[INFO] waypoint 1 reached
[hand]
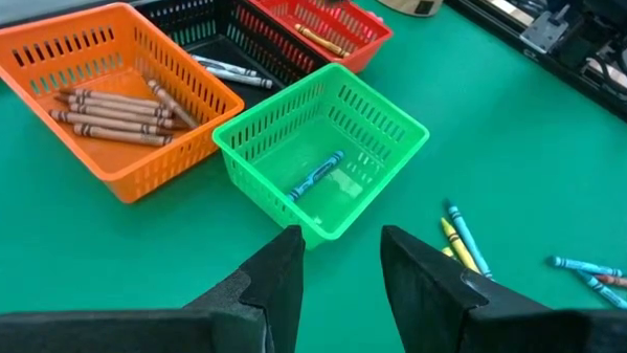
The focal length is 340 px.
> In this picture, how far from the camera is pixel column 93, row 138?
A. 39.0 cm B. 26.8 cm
B
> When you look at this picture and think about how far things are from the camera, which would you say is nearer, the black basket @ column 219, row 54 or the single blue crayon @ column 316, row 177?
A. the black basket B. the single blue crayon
B
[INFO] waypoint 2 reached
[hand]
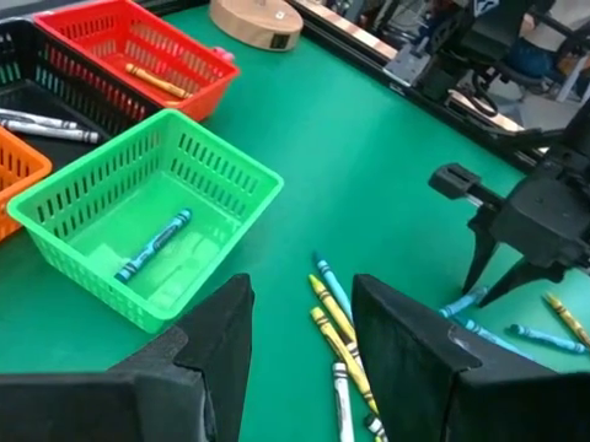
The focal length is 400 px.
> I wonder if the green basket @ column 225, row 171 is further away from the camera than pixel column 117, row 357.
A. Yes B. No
A
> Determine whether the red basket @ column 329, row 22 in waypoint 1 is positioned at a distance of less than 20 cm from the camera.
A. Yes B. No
B
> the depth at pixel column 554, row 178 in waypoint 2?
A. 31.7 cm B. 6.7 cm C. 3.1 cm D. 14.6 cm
A
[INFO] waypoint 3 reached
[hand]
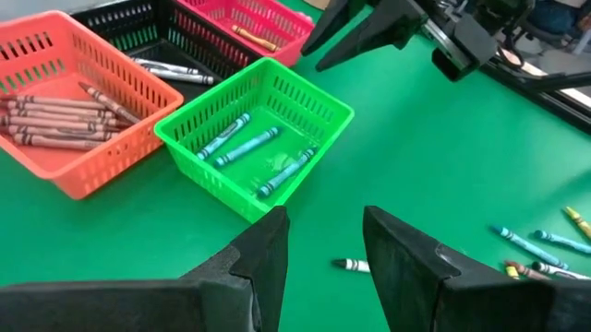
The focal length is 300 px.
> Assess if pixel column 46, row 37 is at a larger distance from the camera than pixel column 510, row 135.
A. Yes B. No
B
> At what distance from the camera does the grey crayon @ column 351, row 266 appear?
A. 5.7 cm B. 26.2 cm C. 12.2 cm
B
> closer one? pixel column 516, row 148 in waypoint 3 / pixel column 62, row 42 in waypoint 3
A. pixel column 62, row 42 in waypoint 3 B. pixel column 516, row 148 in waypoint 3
A
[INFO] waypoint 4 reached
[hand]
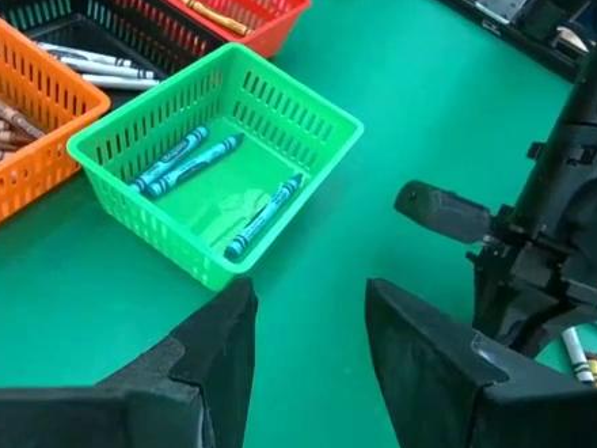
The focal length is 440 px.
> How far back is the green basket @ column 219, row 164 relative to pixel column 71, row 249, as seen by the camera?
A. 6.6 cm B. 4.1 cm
A
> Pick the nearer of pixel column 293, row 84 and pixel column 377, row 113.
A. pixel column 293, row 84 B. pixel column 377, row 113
A
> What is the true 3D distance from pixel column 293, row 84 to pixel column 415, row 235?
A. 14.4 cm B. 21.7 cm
A
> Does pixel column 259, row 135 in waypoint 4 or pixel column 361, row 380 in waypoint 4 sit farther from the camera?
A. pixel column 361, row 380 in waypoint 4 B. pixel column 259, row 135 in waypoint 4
B
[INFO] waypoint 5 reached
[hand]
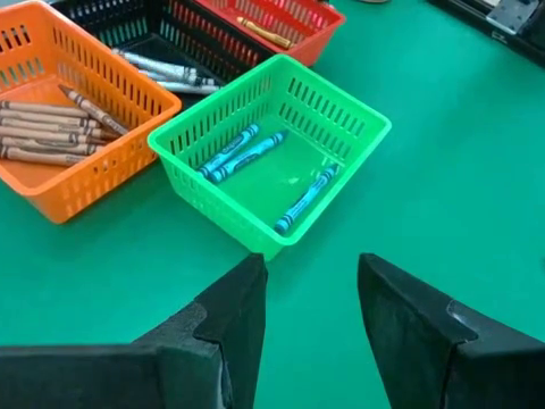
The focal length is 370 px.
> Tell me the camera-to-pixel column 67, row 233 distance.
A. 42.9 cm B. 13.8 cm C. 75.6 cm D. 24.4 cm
D
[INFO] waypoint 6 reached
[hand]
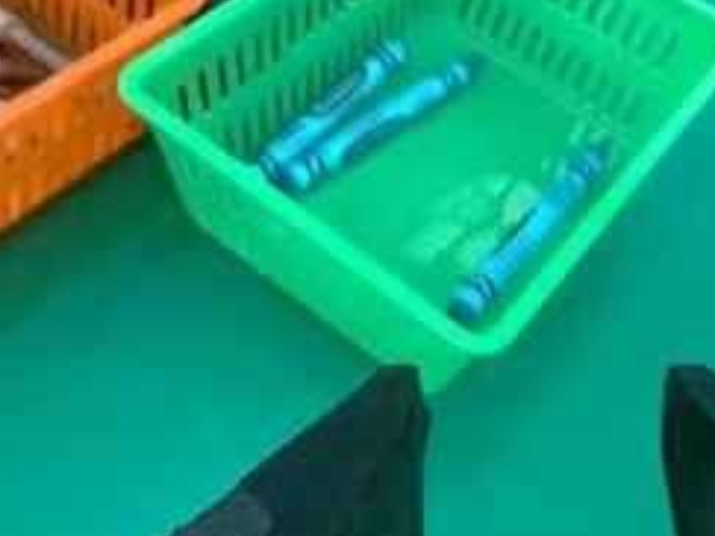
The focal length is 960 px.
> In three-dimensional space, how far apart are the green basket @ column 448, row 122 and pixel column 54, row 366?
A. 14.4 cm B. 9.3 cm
A
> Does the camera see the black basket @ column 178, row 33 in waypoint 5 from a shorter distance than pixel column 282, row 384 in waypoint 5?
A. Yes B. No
B
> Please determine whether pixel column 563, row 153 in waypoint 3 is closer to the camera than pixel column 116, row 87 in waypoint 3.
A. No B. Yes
A
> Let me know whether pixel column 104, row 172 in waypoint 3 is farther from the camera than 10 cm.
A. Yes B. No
A
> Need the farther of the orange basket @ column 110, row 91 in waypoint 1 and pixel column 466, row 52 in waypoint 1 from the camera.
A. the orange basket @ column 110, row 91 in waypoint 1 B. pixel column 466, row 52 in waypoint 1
B
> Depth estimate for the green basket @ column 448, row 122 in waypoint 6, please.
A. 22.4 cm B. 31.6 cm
B
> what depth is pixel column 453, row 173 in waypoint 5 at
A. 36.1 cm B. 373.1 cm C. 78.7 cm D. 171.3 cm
A
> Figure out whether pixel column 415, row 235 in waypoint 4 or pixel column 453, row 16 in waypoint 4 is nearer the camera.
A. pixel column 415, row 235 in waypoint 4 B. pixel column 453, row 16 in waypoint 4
A
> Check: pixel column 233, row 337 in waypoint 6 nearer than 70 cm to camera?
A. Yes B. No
A
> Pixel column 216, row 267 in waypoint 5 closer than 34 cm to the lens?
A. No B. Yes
B
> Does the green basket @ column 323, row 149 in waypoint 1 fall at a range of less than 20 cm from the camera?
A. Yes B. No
B
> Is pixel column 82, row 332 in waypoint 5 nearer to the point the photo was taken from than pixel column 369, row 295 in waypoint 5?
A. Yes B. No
B
